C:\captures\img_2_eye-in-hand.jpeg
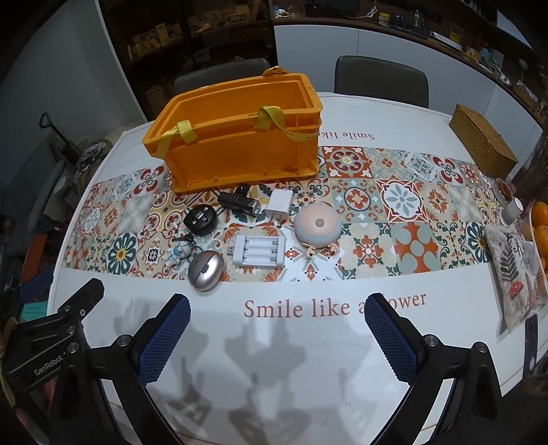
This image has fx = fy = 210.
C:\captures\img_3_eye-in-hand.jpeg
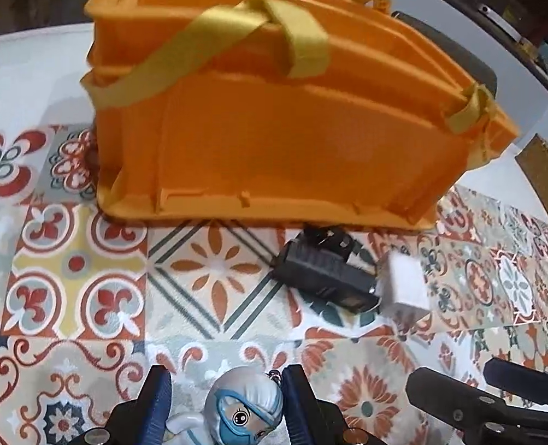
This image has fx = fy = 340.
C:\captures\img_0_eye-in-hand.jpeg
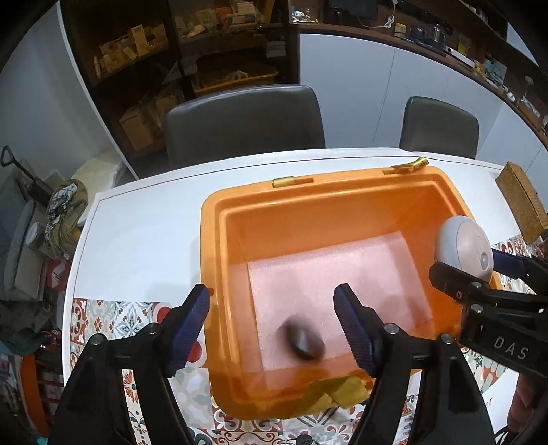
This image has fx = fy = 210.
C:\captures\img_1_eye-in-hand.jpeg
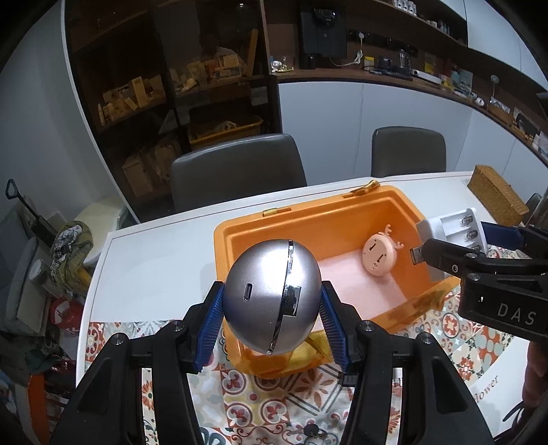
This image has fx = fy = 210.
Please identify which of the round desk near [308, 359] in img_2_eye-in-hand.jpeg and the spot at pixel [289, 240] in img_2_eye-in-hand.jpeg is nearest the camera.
round desk near [308, 359] in img_2_eye-in-hand.jpeg
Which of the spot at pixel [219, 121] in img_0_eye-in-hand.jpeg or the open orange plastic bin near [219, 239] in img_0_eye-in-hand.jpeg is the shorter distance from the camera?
open orange plastic bin near [219, 239] in img_0_eye-in-hand.jpeg
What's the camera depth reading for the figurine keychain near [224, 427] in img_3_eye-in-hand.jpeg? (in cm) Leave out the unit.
9.0
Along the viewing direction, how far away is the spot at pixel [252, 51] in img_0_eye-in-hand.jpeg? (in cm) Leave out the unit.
79.5
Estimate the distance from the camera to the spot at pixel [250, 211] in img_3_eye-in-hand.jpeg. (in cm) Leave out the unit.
23.4
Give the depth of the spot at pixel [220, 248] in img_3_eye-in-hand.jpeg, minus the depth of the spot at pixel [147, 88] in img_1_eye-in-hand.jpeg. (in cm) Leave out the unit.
-43.9
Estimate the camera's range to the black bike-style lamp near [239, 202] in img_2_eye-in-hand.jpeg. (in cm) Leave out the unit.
33.8
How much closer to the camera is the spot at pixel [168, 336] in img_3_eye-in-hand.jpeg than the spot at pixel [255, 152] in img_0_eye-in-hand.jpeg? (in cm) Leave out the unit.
30.6
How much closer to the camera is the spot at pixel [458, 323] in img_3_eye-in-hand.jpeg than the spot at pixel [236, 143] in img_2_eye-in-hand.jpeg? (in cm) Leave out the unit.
4.3
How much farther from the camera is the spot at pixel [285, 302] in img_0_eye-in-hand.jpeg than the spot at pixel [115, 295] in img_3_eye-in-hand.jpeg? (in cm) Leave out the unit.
8.9
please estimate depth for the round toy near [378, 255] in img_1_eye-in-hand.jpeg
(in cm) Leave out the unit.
31.9
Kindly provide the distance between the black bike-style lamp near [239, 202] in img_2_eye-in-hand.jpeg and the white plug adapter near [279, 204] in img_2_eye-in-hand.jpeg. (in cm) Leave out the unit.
6.7
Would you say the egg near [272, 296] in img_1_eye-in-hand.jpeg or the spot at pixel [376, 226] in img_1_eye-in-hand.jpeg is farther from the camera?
spot at pixel [376, 226] in img_1_eye-in-hand.jpeg
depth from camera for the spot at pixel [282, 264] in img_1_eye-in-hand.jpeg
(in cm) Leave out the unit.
10.1
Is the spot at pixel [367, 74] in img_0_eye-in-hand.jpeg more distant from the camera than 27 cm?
yes
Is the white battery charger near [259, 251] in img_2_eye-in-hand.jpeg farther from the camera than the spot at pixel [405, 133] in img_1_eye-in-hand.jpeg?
no
